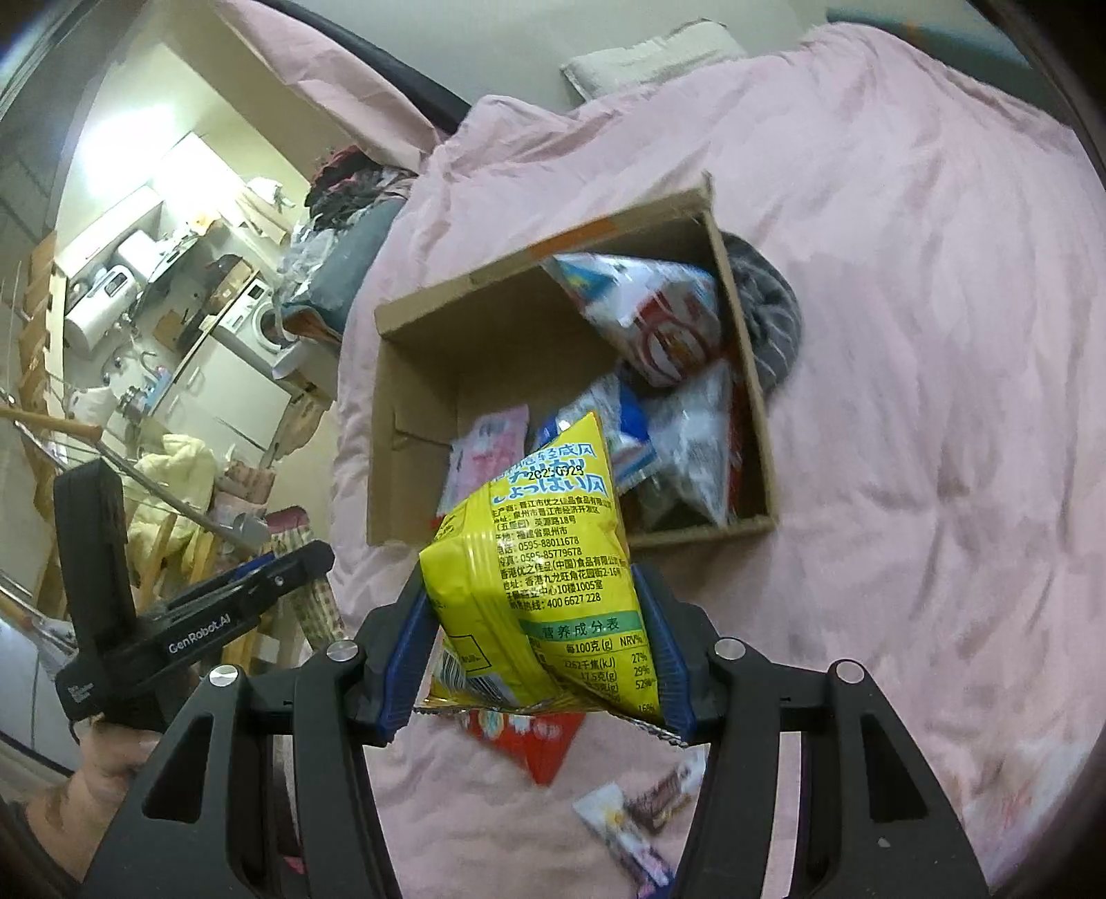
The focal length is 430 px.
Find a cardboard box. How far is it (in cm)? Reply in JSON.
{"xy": [493, 338], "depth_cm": 35.6}
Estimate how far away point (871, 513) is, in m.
0.201
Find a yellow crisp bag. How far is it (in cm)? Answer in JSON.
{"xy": [527, 579], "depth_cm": 9.0}
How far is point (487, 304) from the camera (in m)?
0.307
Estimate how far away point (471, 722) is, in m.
0.255
